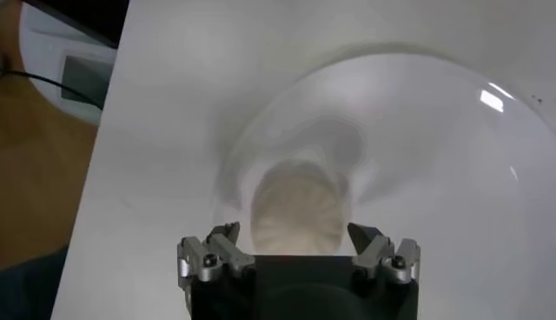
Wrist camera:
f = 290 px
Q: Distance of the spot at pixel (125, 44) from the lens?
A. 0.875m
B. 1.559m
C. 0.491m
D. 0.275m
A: D
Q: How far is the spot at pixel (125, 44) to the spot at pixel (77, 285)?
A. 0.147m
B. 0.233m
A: B
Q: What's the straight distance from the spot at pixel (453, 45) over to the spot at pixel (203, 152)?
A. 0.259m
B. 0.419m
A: A
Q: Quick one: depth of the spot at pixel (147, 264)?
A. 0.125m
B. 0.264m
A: B
